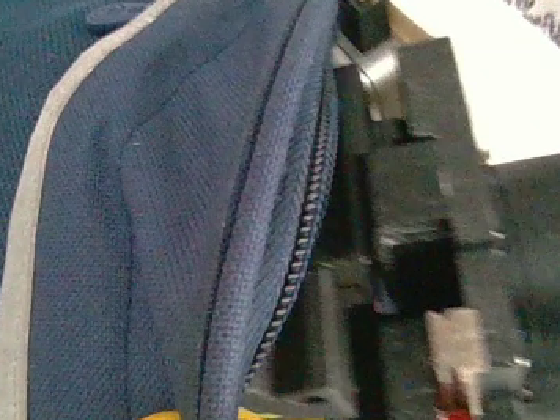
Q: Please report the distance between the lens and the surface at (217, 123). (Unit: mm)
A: Depth: 105 millimetres.
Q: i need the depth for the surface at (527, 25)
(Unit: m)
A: Its depth is about 0.477 metres.
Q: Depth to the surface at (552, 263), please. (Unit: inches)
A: 4.5 inches, roughly.
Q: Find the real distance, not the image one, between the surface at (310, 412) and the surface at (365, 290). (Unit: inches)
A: About 0.9 inches apart.
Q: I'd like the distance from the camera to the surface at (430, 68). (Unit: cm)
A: Estimated at 11.4 centimetres.
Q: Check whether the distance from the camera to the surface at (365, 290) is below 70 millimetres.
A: No
